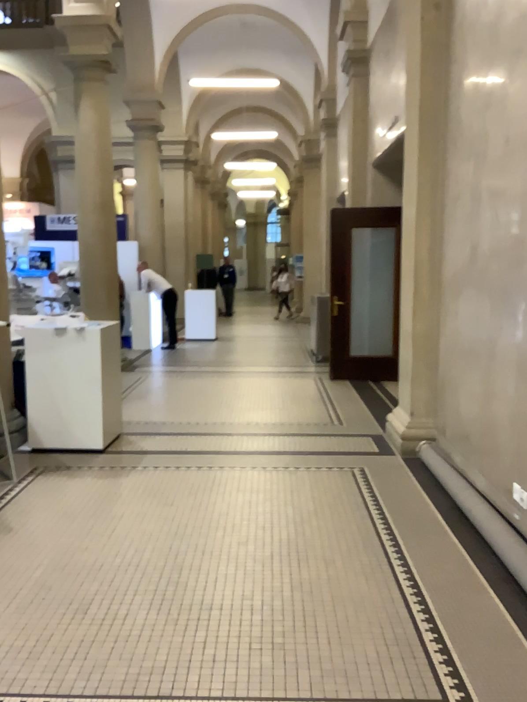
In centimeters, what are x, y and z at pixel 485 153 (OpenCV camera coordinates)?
(133, -119, 428)

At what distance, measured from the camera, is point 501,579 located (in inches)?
130

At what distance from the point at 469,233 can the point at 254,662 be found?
10.2ft

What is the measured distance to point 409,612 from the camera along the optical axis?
2981 mm

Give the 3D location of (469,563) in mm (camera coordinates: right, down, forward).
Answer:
(1004, 1040, 3485)

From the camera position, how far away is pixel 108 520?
4012 mm

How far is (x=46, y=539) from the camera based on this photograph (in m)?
3.74

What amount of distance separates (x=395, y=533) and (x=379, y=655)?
123 centimetres

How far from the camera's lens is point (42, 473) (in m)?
4.92

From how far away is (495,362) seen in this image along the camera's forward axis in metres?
4.11

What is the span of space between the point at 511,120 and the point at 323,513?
241 cm

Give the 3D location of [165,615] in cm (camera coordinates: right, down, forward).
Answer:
(-41, 110, 294)

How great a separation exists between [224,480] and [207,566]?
1358mm

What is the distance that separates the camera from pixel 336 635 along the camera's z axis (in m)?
2.81

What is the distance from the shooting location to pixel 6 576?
3.31m

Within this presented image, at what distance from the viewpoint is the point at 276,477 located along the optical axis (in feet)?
15.9
